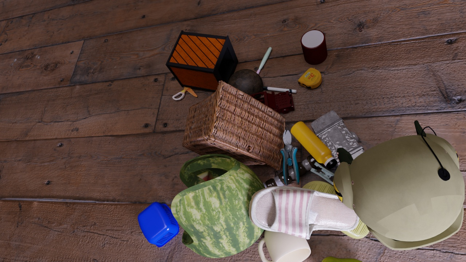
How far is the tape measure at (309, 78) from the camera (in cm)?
103.2
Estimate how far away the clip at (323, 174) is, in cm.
82.7
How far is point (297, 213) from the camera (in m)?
0.727
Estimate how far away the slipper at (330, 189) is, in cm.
83.2
